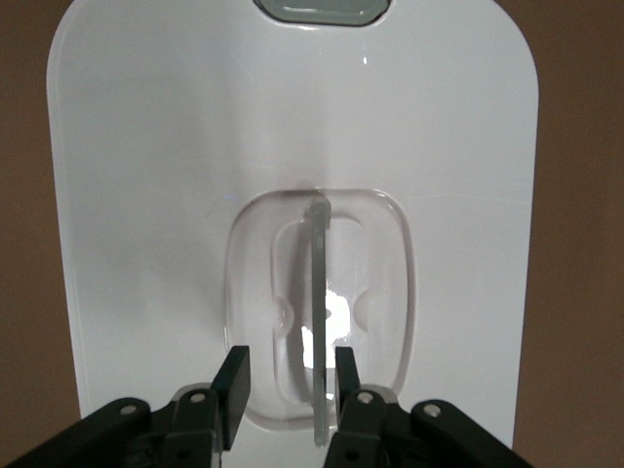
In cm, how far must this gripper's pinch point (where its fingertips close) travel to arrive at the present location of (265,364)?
3.3

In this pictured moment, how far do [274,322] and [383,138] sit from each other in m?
0.10

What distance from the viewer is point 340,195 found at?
0.18 m

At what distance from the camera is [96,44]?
0.15 meters

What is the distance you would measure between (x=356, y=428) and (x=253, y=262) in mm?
102

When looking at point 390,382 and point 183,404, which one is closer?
point 183,404

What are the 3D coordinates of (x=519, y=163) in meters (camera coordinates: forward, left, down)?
(0.196, -0.106, -0.039)

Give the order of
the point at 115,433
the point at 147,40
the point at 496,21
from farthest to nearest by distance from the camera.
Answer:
1. the point at 496,21
2. the point at 147,40
3. the point at 115,433

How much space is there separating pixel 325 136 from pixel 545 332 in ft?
0.61

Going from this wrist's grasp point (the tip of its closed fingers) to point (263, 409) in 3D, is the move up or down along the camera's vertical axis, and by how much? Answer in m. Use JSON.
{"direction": "down", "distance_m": 0.029}

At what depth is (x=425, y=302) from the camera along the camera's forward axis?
201mm

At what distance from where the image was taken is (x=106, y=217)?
167mm

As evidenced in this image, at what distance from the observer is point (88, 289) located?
171 millimetres

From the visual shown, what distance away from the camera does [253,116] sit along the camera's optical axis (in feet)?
0.56

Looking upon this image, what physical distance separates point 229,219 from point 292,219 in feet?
0.10

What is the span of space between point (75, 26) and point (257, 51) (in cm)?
7.4

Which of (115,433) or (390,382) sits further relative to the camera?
(390,382)

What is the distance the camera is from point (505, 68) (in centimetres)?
18.6

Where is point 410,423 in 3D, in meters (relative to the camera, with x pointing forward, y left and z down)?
(0.110, -0.028, 0.054)

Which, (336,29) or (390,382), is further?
(390,382)

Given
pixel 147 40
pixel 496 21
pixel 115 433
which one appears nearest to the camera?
pixel 115 433

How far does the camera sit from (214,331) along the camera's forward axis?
184 millimetres

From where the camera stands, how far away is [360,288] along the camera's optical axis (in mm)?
194

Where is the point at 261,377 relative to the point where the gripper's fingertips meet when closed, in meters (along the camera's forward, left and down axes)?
(0.030, 0.017, 0.010)

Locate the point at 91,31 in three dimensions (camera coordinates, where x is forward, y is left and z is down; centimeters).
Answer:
(15.4, 9.2, -8.5)

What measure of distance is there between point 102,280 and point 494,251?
7.72 inches

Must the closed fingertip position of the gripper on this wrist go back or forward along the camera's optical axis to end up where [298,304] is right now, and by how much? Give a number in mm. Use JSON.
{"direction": "forward", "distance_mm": 25}
